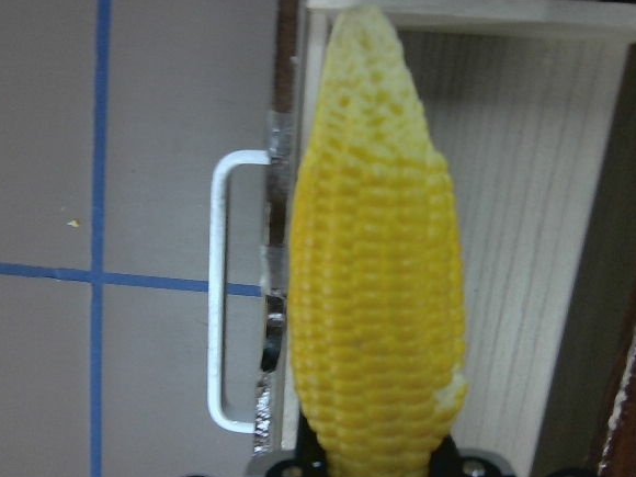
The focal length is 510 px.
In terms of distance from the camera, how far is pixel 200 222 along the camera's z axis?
1.389 ft

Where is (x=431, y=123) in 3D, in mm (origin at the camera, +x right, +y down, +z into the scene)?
(57, -57, 254)

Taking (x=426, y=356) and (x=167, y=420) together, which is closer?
(x=426, y=356)

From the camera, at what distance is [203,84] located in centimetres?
39.8

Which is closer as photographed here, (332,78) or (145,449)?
(332,78)

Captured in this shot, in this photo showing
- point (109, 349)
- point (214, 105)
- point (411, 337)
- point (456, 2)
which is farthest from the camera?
point (109, 349)

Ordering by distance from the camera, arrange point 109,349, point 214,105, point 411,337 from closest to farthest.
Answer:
point 411,337 → point 214,105 → point 109,349

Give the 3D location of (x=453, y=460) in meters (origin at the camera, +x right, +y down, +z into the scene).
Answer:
(0.030, 0.050, 0.112)

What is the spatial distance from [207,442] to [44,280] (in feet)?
0.670

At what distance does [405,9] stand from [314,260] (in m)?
0.118

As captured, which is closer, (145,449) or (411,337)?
(411,337)

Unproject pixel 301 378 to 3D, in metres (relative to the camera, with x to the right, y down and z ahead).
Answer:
(-0.004, 0.034, 0.124)

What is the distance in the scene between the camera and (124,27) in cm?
38.8

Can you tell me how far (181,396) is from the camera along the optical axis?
459 mm

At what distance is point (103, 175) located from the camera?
414 millimetres

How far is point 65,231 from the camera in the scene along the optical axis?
0.423 metres

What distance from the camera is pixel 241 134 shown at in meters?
0.407

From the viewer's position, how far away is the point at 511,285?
0.272 m

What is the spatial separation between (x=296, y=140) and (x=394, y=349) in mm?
103

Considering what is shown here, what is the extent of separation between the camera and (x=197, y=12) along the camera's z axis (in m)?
0.386

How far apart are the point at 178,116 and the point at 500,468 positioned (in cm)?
36.1

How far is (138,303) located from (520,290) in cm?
31.3

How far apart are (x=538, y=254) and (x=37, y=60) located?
38.2 centimetres
